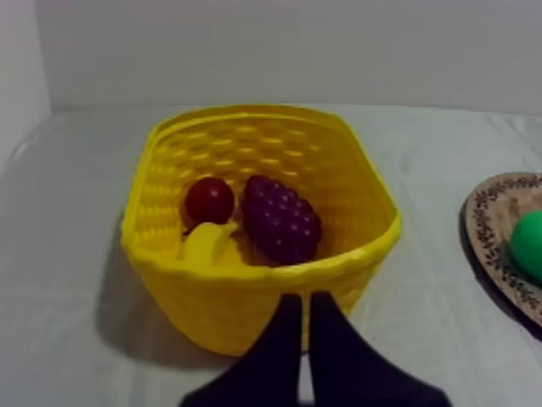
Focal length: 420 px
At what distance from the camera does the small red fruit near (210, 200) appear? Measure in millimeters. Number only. 400
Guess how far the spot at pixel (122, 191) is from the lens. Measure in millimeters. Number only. 490
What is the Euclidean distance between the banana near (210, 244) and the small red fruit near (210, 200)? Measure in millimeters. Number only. 47
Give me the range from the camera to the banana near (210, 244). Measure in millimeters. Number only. 374
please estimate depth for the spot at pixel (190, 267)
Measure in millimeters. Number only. 244
